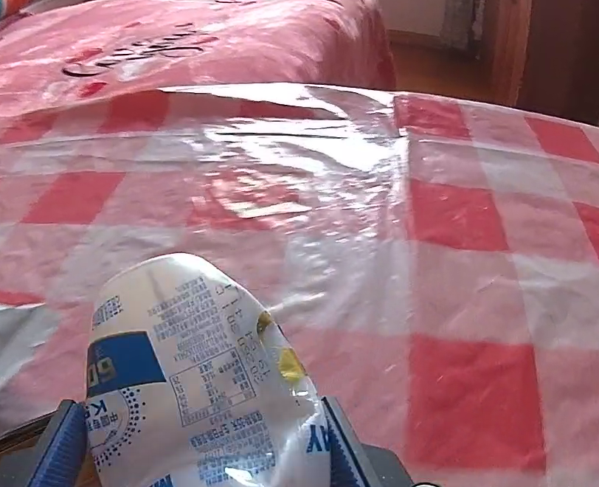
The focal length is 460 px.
Camera-to-surface at (x=290, y=476) range? Roughly is fine. Tell me briefly. Answer: Roughly 9 centimeters from the viewpoint.
Please report the distance between the lens and the surface at (x=532, y=132). Roughly is fine. Tell me briefly. Answer: It's about 31 centimeters away.
How much farther than the surface at (x=524, y=471) is the surface at (x=379, y=204) from the camera? Roughly is fine. Tell me briefly. Answer: Around 11 centimeters deeper.
In three-dimensional space, how far apart are the surface at (x=379, y=204) and the surface at (x=524, y=471)? Roughly is fine. Tell me briefly. Answer: Best guess: 15 centimeters.
